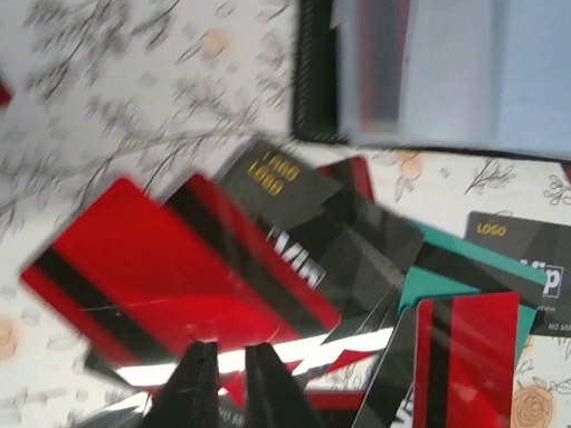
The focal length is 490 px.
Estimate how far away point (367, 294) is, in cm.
20.3
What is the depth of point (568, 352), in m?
0.235
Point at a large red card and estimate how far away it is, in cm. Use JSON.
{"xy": [144, 286], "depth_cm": 17.9}
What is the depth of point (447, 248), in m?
0.212
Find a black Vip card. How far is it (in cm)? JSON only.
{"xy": [565, 250], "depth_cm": 22.9}
